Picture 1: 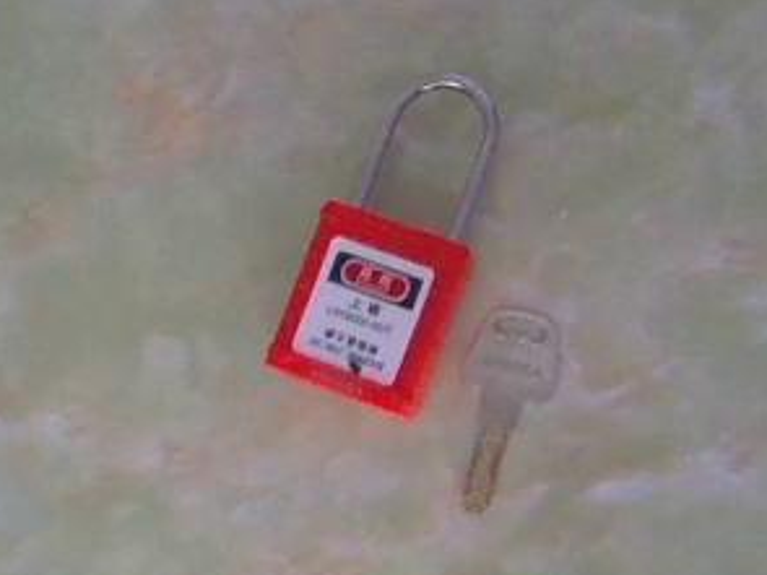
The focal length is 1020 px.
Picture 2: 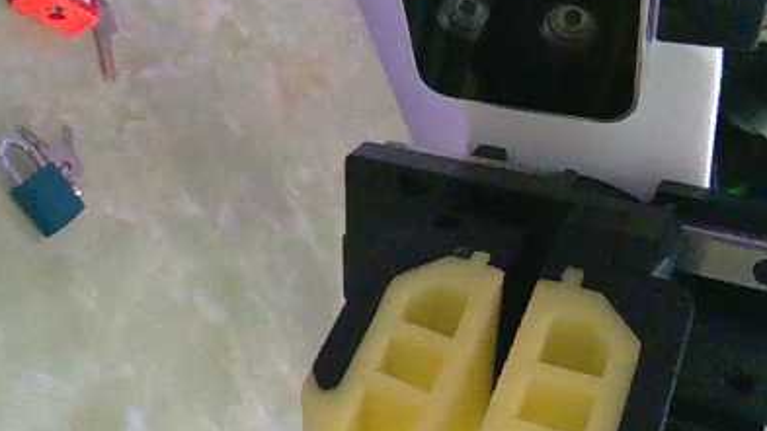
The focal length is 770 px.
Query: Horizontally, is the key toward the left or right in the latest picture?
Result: left
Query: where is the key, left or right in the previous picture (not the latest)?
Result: right
